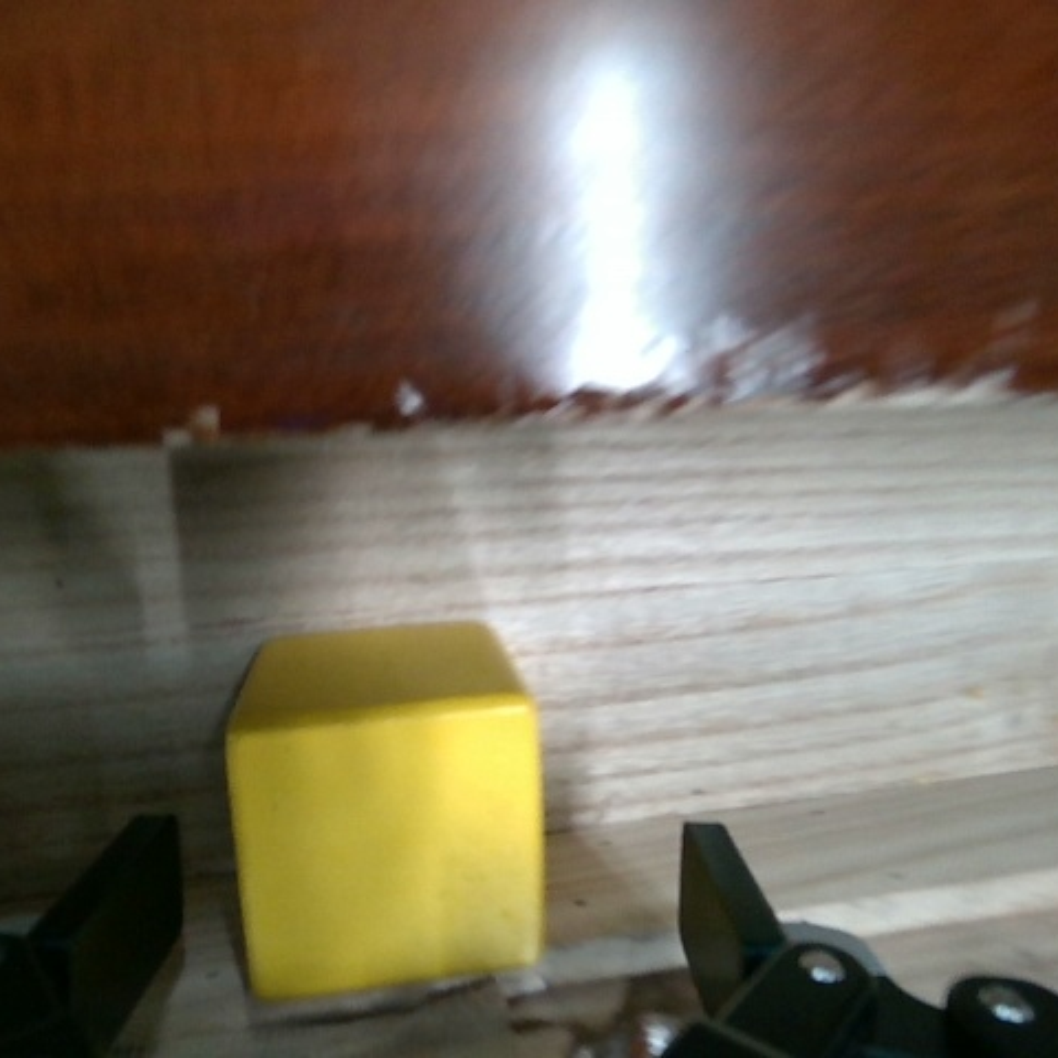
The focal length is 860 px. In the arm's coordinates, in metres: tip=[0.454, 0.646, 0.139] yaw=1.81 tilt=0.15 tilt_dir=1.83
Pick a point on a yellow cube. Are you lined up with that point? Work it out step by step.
Yellow cube: at (384, 743)
Going straight down, the gripper lands at: (438, 842)
Offset right in the picture: about -0.011 m
Offset up in the picture: about 0.028 m
Picture right, in the arm's axes = (cos(yaw), sin(yaw)) = (cos(1.81), sin(1.81)) = (-0.237, 0.972)
Picture up, in the arm's axes = (-sin(yaw), cos(yaw)) = (-0.972, -0.237)
Move = offset right * picture right + offset up * picture up = -0.011 * (-0.237, 0.972) + 0.028 * (-0.972, -0.237) = (-0.025, -0.017) m
Target = tip + move = (0.454, 0.646) + (-0.025, -0.017) = (0.429, 0.629) m
Length of the move = sqrt((-0.025)^2 + (-0.017)^2) = 0.030 m
Lined up (within 0.02 m)? 0.030 >= 0.02, so no
